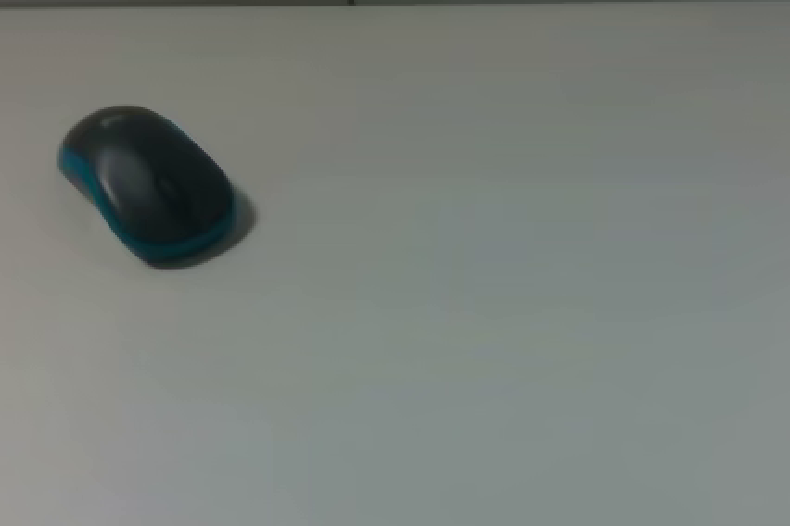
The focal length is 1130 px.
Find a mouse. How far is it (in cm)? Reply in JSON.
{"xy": [160, 189], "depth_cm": 50.8}
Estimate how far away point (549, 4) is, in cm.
67.7
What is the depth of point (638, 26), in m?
0.663
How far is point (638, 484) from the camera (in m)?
0.453
